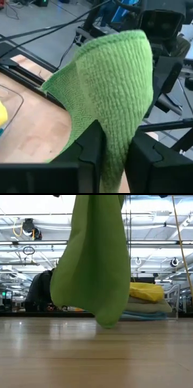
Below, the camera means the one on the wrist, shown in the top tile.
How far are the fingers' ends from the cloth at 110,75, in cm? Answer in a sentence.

I'd put it at 3.8 cm.

